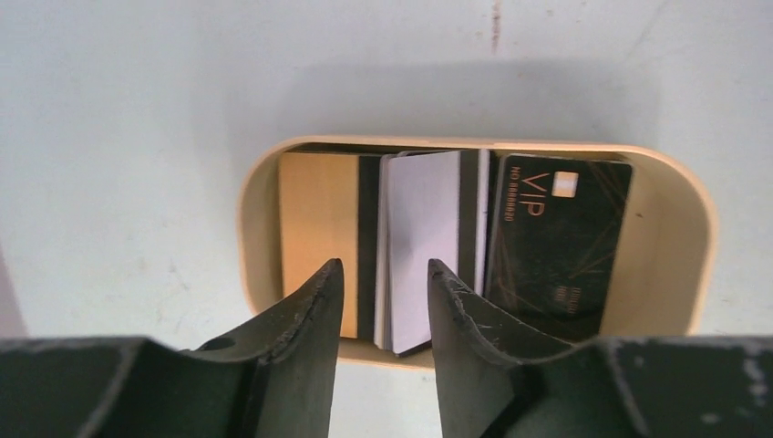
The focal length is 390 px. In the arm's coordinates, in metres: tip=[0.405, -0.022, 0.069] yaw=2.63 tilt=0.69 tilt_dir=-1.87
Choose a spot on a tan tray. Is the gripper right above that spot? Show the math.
Tan tray: pixel (666, 248)
Spot straight below the gripper: (390, 256)
Gap right in the image: about 0.120 m
Gap up in the image: about -0.001 m
Image right, in the arm's axes = (cos(yaw), sin(yaw)) = (cos(2.63), sin(2.63)) = (-0.872, 0.490)
Image up, in the arm's axes = (-sin(yaw), cos(yaw)) = (-0.490, -0.872)
Move = gap right * image right + gap up * image up = 0.120 * (-0.872, 0.490) + (-0.001) * (-0.490, -0.872) = (-0.104, 0.060) m
Target = tip + move = (0.405, -0.022) + (-0.104, 0.060) = (0.301, 0.038) m
Distance to move = sqrt((-0.104)^2 + 0.060^2) = 0.120 m
Lined up (within 0.02 m)? 0.120 >= 0.02, so no
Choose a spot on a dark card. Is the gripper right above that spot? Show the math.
Dark card: pixel (559, 195)
Spot straight below the gripper: (390, 256)
Gap right in the image: about 0.070 m
Gap up in the image: about 0.022 m
Image right, in the arm's axes = (cos(yaw), sin(yaw)) = (cos(2.63), sin(2.63)) = (-0.872, 0.490)
Image up, in the arm's axes = (-sin(yaw), cos(yaw)) = (-0.490, -0.872)
Move = gap right * image right + gap up * image up = 0.070 * (-0.872, 0.490) + 0.022 * (-0.490, -0.872) = (-0.072, 0.015) m
Target = tip + move = (0.405, -0.022) + (-0.072, 0.015) = (0.333, -0.007) m
Distance to move = sqrt((-0.072)^2 + 0.015^2) = 0.074 m
Lined up (within 0.02 m)? 0.074 >= 0.02, so no
